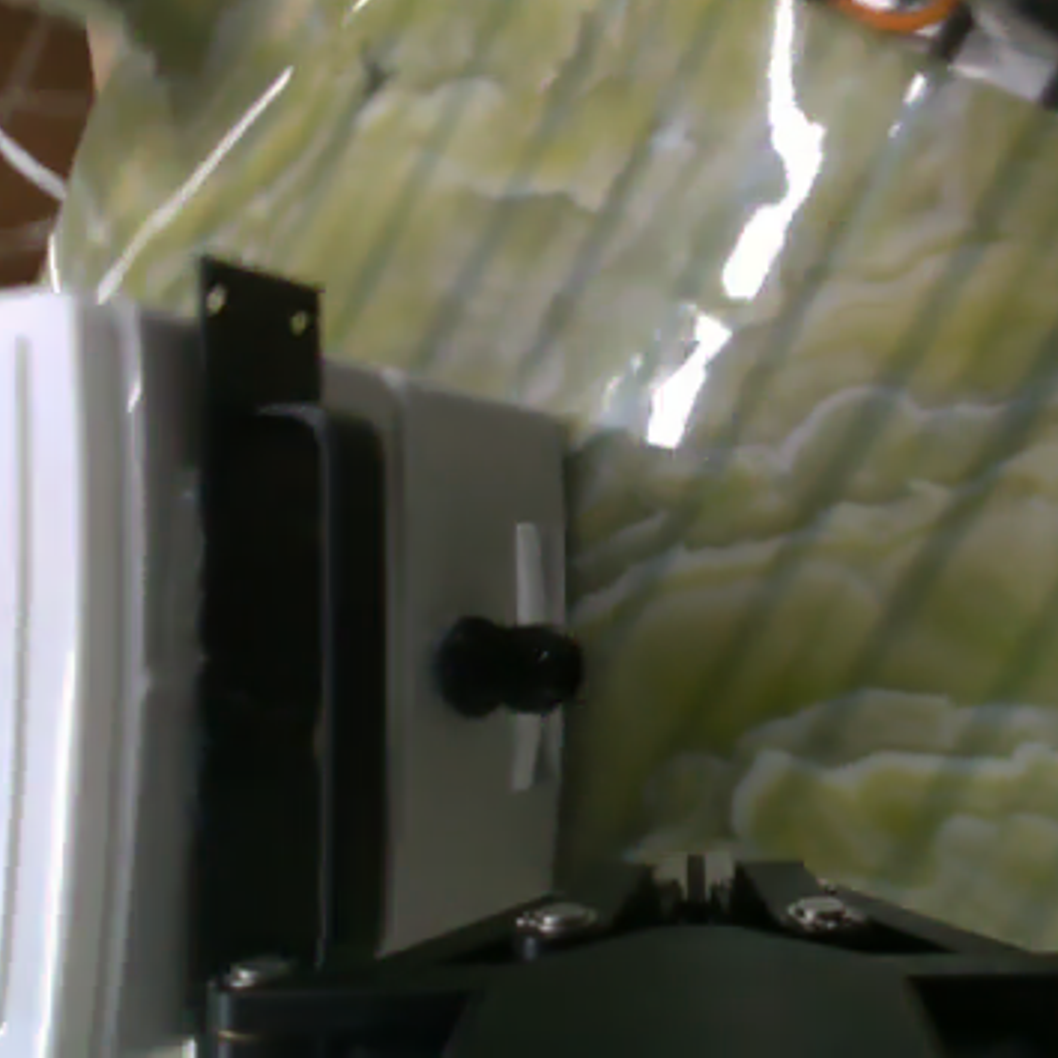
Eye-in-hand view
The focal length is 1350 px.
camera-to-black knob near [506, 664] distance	37.2cm.
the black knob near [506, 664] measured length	4.0cm.
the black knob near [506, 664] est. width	2.2cm.
